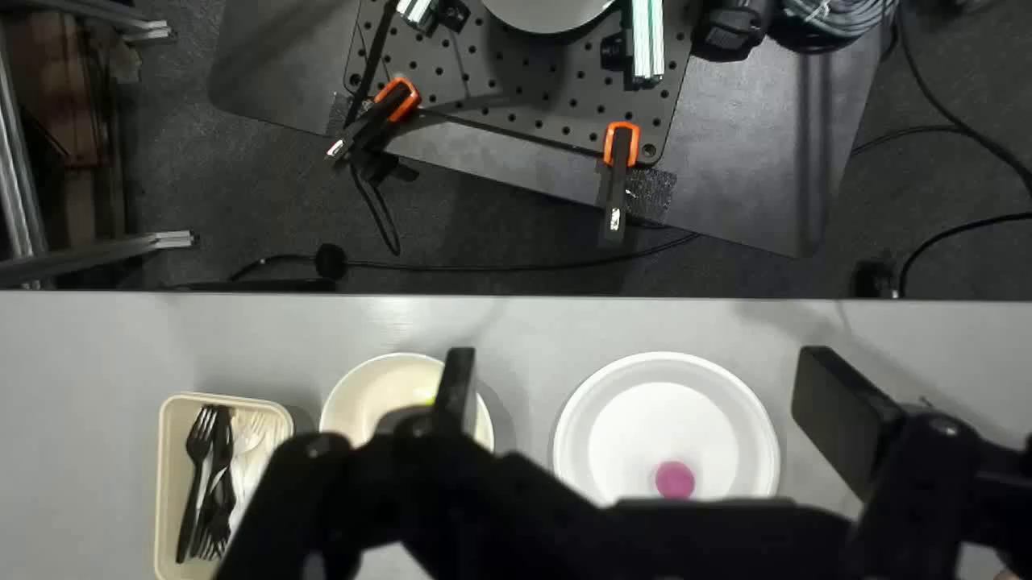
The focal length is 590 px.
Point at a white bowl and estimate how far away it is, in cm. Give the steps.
Pixel: (661, 409)
Edges: (556, 432), (770, 422)
Span in pixels = √((770 - 556)² + (432 - 422)²) = 214 px
Real span ≈ 21.6 cm
Depth = focal length × real span / span in pixels = 590 × 21.6 / 214 = 59.6 cm
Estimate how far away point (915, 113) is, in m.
1.342
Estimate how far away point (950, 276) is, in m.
1.361
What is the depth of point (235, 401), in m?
0.633
